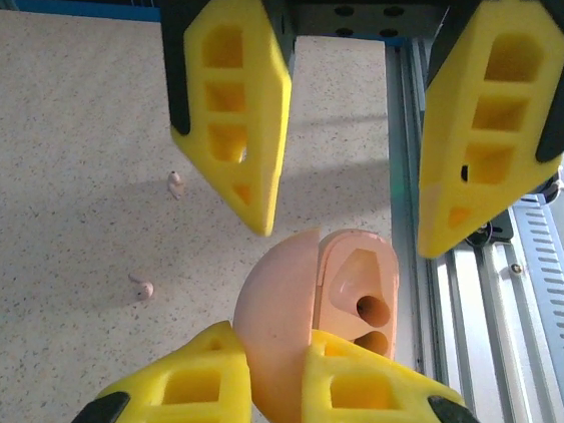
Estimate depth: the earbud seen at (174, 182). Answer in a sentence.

In this image, the depth of the earbud seen at (174, 182) is roughly 16.8 inches.

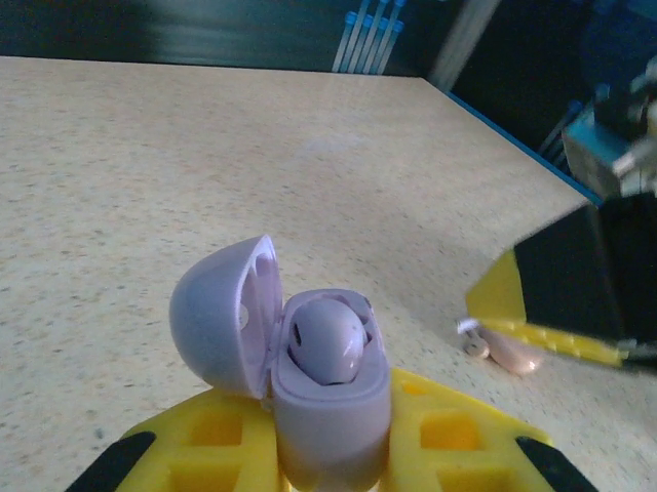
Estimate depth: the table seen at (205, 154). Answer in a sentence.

In this image, the depth of the table seen at (205, 154) is roughly 15.2 inches.

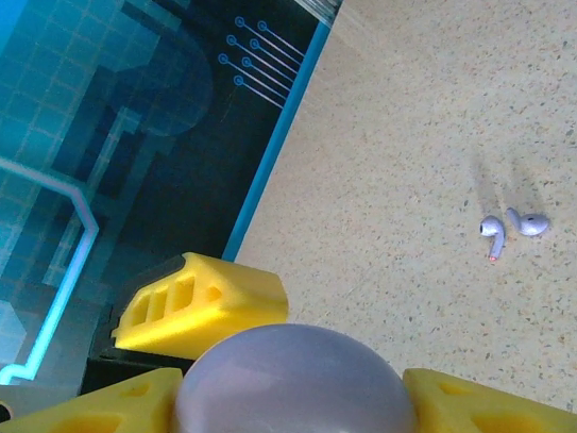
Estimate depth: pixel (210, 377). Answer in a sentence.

In this image, the depth of pixel (210, 377) is roughly 2.8 inches.

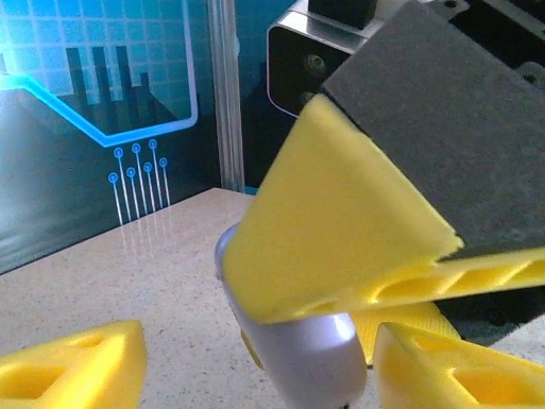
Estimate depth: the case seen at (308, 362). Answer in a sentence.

In this image, the depth of the case seen at (308, 362) is roughly 3.1 inches.

